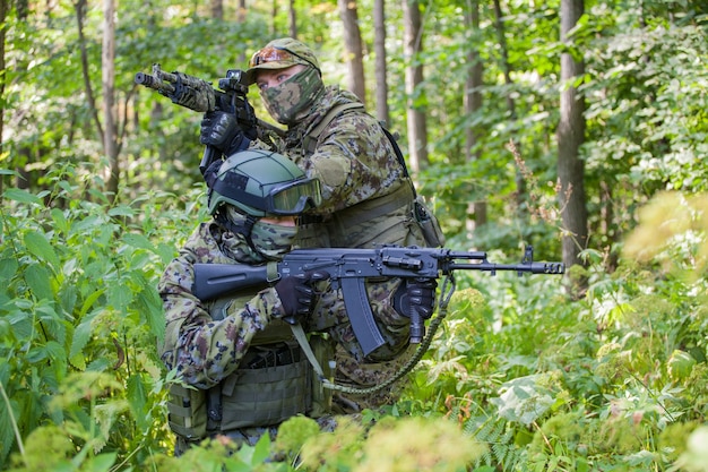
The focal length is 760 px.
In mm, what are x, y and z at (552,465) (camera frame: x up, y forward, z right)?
(-953, 3176, 824)

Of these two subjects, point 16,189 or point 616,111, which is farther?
point 616,111

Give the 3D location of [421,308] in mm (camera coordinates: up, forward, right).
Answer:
(-319, 3367, 296)

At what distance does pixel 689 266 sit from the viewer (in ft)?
19.2

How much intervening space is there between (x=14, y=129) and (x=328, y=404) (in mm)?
9248

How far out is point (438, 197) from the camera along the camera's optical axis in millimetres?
9914

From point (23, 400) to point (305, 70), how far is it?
2.23 metres

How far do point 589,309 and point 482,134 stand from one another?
7.70 m

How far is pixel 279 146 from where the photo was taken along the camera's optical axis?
14.1 feet

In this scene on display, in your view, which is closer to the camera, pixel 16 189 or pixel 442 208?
pixel 16 189

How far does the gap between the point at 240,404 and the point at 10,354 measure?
1.10 meters

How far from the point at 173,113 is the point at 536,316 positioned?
9879 mm

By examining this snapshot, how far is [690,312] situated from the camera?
488cm

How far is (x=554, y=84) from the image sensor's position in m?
8.98

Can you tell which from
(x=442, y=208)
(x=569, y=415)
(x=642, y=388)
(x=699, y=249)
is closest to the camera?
(x=569, y=415)

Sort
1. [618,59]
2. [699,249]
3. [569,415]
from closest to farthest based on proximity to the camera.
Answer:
[569,415], [699,249], [618,59]

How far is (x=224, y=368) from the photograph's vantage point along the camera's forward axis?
127 inches

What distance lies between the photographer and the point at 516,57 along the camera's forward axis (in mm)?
10430

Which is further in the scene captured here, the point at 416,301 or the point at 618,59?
the point at 618,59

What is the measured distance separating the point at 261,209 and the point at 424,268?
75cm

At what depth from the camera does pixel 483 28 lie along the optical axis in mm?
11242

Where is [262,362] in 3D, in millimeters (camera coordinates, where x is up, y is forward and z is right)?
(-574, 3469, -413)

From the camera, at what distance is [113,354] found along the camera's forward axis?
346 cm
